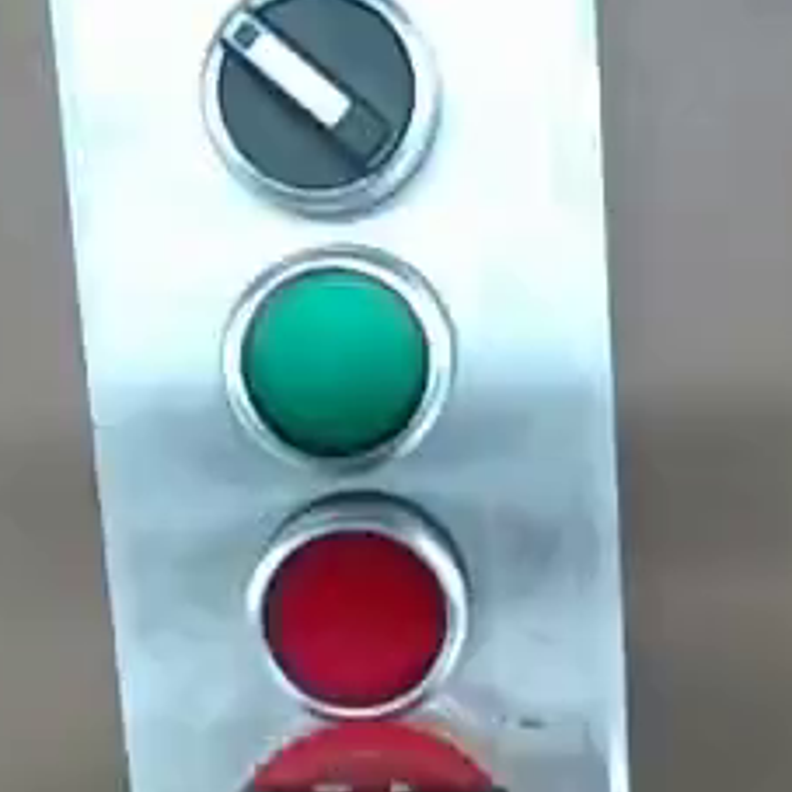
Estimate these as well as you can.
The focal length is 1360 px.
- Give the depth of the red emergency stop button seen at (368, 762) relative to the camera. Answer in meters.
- ~0.174 meters
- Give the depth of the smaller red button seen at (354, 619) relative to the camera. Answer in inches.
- ~6.9 inches
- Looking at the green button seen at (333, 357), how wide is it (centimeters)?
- ~2.4 centimeters
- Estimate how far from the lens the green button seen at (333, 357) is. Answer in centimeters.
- ~17.2 centimeters
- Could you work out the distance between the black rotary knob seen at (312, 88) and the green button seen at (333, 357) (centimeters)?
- ~3.3 centimeters
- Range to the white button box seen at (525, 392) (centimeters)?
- ~18.1 centimeters
